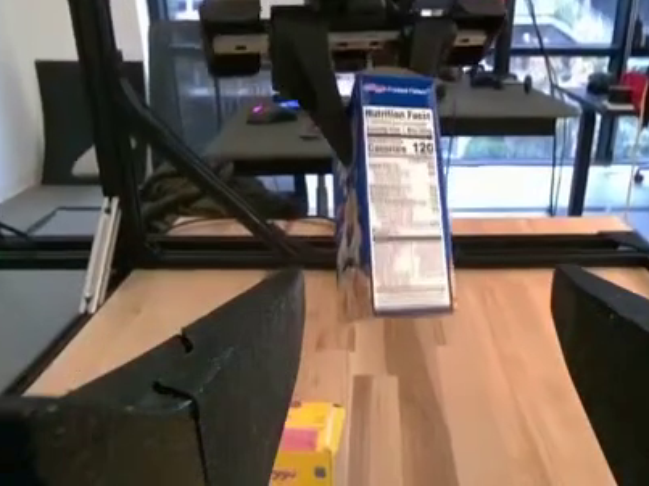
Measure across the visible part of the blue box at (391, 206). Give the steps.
Real size ≈ 12.2 cm
Edge pixels: (385, 69), (396, 312)
Size in pixels = √((396 - 385)² + (312 - 69)²) = 243 px
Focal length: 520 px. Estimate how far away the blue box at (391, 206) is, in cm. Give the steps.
Depth = focal length × real size / size in pixels = 520 × 12.2 / 243 = 26.1 cm
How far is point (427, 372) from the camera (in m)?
0.536
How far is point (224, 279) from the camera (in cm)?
71.0
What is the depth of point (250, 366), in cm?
7.6
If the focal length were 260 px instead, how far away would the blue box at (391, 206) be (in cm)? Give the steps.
Depth = focal length × real size / size in pixels = 260 × 12.2 / 243 = 13.1 cm
